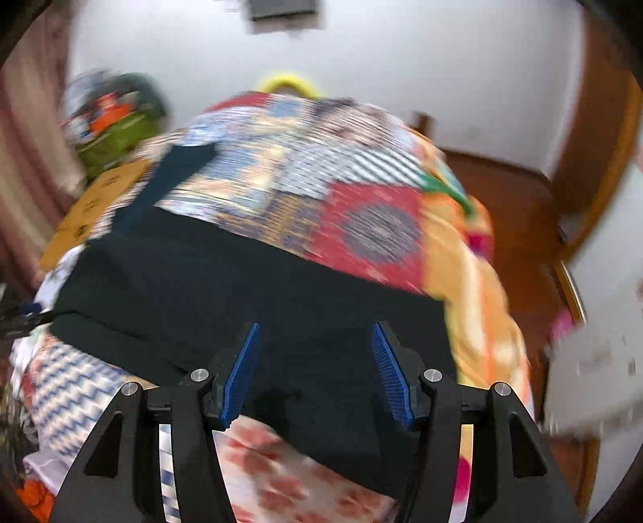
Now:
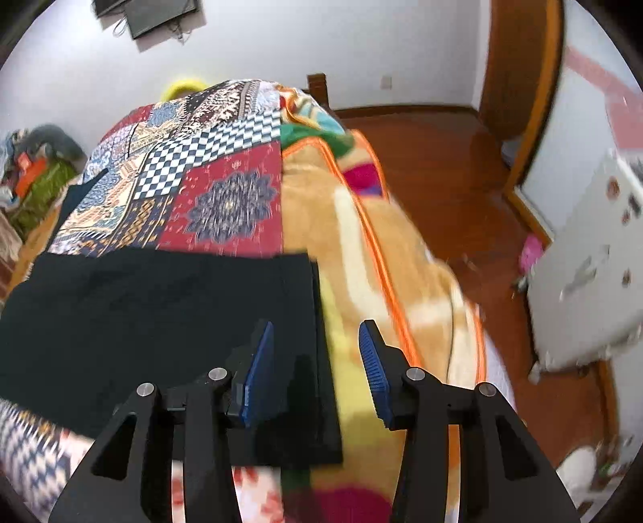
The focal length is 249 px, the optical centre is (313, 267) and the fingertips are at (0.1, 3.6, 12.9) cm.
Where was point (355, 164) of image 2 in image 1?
[477, 230]
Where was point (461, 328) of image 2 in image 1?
[519, 369]
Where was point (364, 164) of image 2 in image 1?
[483, 232]
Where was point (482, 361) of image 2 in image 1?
[526, 394]
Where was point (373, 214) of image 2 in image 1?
[485, 275]
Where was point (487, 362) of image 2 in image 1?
[528, 396]
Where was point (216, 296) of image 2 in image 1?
[383, 313]
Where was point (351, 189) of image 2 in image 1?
[472, 250]
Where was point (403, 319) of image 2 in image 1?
[490, 353]
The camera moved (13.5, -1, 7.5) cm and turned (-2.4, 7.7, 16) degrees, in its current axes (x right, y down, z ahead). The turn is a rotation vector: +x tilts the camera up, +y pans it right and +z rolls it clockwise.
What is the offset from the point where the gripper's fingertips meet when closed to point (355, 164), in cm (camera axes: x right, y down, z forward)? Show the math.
In image 1: (477, 230)
Lens distortion: too large to triangulate
Depth ≈ 29.7 cm
Right of the camera ≈ 5.4 cm
Down from the camera ≈ -13.2 cm
Offset = (right, down, depth) − fingertips = (5.4, -13.2, 29.7) − (0.1, 3.6, 12.9) = (5.3, -16.8, 16.8) cm
Is that point where the fingertips would close? no
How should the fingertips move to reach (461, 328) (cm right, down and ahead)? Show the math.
In image 1: (519, 369)
Lens distortion: too large to triangulate
Depth ≈ 20.4 cm
Right of the camera ≈ 14.3 cm
Down from the camera ≈ 5.9 cm
Offset = (right, down, depth) − fingertips = (14.3, 5.9, 20.4) − (0.1, 3.6, 12.9) = (14.2, 2.3, 7.5) cm
Is that point where the fingertips would close? no
